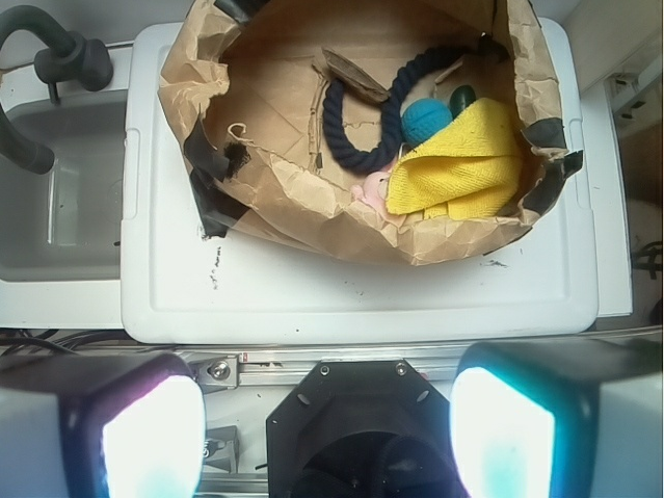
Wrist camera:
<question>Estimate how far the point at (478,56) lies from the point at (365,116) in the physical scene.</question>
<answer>12.2cm</answer>
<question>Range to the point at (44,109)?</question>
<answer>31.4cm</answer>
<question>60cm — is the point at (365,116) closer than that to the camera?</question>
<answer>yes</answer>
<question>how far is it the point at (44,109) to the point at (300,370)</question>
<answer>36.6cm</answer>
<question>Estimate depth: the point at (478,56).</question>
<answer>31.2cm</answer>
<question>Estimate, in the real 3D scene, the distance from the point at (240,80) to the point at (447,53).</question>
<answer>19.2cm</answer>
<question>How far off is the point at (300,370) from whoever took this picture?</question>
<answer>29.4cm</answer>
